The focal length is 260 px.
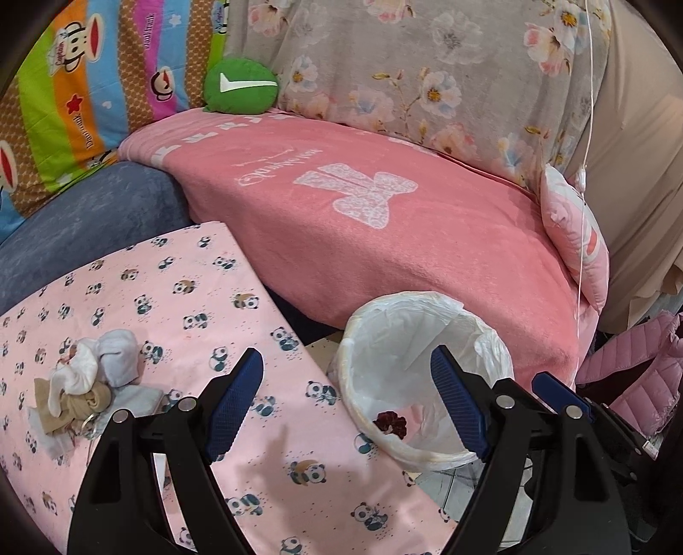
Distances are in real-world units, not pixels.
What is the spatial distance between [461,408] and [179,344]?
0.311 meters

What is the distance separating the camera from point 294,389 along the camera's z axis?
0.264 metres

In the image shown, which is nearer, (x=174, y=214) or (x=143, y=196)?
(x=143, y=196)

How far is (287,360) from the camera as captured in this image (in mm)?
287

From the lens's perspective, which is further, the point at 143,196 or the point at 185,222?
the point at 185,222

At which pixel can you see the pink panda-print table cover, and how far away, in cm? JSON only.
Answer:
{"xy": [205, 299], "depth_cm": 32.1}

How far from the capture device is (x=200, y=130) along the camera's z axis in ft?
2.255

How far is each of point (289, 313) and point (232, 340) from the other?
29.9cm

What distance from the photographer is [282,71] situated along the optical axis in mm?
874

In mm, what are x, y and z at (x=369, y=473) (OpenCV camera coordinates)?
(22, 194, 211)

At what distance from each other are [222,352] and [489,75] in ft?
3.344

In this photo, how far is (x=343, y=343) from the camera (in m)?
0.300

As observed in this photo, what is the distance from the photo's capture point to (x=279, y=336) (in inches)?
12.13

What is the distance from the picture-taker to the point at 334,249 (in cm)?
44.7

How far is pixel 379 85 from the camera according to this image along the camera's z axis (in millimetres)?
773

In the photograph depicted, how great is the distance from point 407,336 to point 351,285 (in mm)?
134

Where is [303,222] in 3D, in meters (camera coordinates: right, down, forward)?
(-0.077, -0.099, 0.445)

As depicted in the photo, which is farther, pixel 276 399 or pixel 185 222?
pixel 185 222
